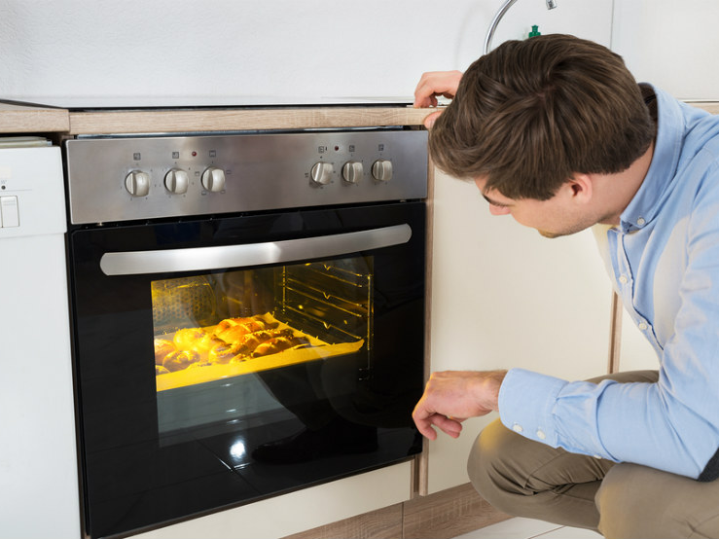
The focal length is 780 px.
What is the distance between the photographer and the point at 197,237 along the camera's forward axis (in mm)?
1268

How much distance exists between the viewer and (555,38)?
3.10 ft

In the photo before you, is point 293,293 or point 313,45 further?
point 313,45

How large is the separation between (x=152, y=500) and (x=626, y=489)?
76 cm

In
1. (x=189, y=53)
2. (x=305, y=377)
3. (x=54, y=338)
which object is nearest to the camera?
(x=54, y=338)

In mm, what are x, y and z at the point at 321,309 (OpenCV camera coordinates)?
(-69, 74, 1433)

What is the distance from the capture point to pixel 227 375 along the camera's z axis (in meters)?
1.37

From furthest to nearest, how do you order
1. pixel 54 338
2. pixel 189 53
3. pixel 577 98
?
pixel 189 53
pixel 54 338
pixel 577 98

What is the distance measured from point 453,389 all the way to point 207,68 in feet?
3.48

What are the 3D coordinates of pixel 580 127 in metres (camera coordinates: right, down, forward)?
(0.25, -0.16, 0.90)

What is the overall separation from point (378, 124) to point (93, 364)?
2.06ft

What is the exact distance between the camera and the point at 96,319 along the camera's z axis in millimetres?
1225

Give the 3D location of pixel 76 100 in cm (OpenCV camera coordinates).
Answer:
(-53, -32, 147)

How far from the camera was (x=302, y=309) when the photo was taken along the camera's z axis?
4.64 ft

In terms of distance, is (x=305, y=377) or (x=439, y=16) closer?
(x=305, y=377)

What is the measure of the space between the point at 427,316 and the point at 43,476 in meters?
0.75

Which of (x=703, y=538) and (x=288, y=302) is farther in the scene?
(x=288, y=302)

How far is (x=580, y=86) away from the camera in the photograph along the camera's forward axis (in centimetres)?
89

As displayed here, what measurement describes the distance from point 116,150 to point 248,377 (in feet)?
1.51

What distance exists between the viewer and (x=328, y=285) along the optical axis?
56.2 inches

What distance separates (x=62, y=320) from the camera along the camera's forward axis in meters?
1.20

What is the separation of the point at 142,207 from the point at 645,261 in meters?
0.75

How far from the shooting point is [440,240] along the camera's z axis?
1532mm
